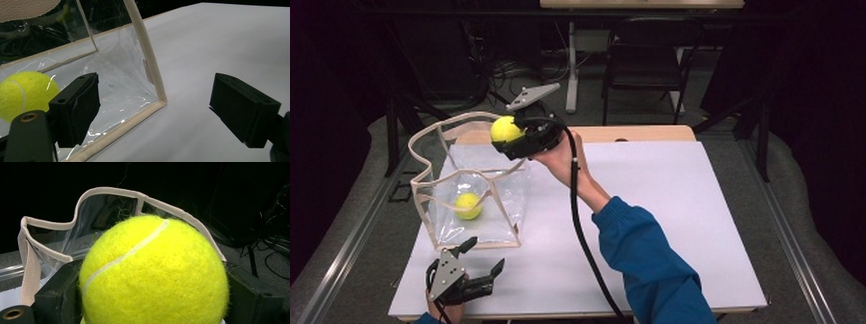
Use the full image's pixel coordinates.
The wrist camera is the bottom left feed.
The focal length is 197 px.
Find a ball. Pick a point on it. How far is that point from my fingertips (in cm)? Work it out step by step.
Where the fingertips would meet: at (147, 272), depth ≈ 11.2 cm
Ball: at (154, 288), depth ≈ 6.6 cm
Ahead = object depth - fingertip depth = 6.6 - 11.2 = -4.6 cm
Right of the fingertips ≈ -0.2 cm
Down from the fingertips ≈ 0.3 cm
Total distance = sqrt(ahead^2 + right^2 + down^2) = sqrt((-4.6)^2 + (-0.2)^2 + 0.3^2) = 4.6 cm
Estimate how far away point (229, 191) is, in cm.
145.4
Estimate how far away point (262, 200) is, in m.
1.32
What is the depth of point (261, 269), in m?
1.41
